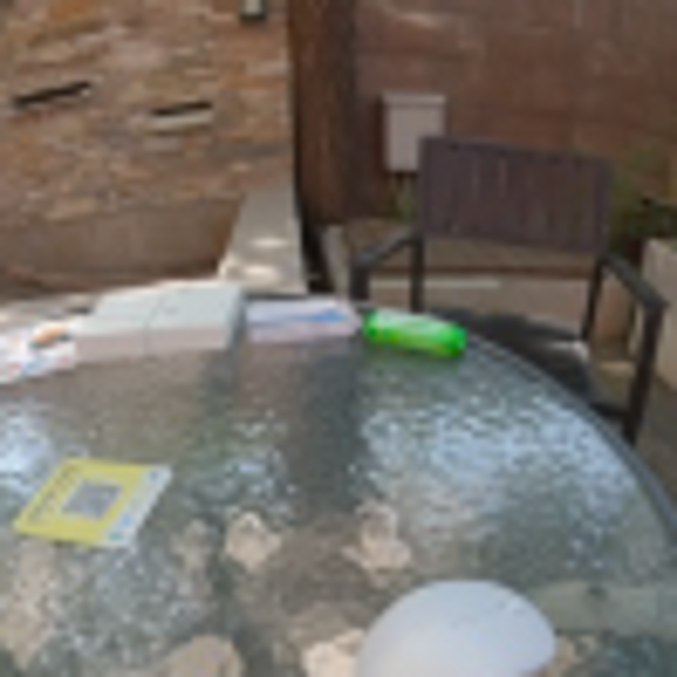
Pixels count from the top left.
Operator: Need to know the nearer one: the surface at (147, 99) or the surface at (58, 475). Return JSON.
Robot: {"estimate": "surface at (58, 475)"}
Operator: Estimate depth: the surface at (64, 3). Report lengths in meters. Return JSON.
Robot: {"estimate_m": 2.59}
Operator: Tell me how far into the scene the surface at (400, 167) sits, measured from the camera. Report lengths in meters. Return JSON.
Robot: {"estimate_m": 3.24}
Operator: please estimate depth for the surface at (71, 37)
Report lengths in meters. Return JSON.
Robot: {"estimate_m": 2.69}
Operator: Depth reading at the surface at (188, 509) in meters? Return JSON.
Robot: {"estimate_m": 0.35}
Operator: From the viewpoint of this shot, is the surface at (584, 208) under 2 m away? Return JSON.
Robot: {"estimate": true}
